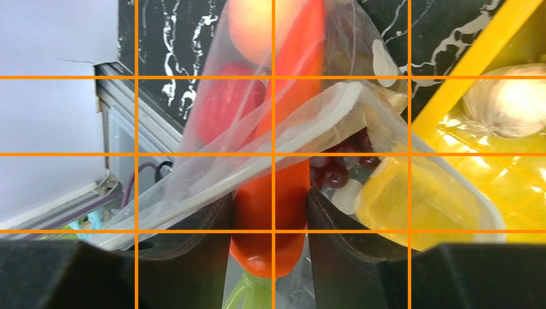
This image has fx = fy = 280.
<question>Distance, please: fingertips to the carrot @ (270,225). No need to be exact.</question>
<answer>3 centimeters</answer>
